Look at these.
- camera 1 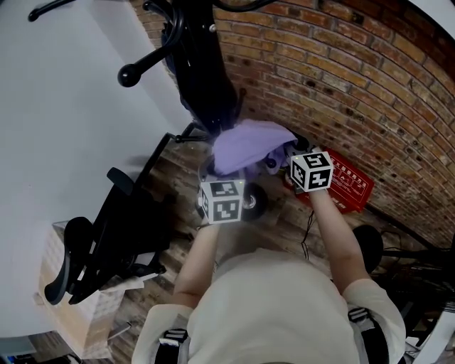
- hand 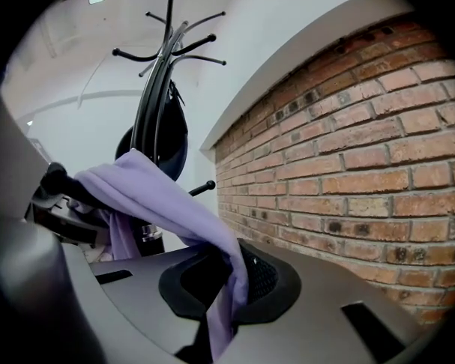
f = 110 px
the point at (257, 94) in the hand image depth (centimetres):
39.4
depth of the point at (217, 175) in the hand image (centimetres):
96.9
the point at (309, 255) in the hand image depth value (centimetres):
27.5
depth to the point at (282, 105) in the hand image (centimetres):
36.6
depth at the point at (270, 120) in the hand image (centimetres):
42.6
